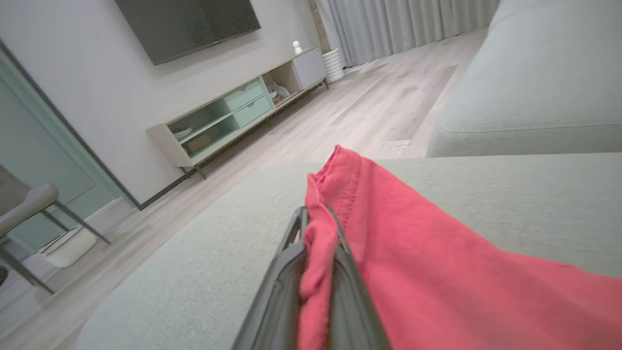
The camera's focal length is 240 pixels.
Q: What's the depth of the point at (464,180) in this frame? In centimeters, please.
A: 26.6
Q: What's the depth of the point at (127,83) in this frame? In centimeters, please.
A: 171.1
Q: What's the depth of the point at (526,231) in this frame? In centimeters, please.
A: 18.3
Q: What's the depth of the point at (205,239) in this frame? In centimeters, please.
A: 38.9
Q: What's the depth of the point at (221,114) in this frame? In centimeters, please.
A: 206.2
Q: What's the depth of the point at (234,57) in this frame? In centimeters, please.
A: 233.0
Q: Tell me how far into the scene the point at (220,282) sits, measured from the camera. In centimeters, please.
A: 28.4
